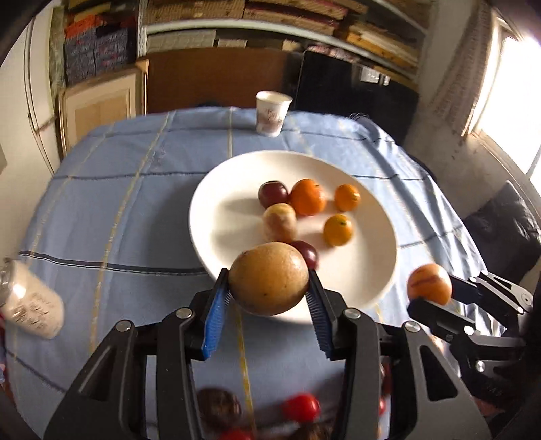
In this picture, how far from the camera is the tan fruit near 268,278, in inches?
about 3.9 in
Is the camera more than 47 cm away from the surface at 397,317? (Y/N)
N
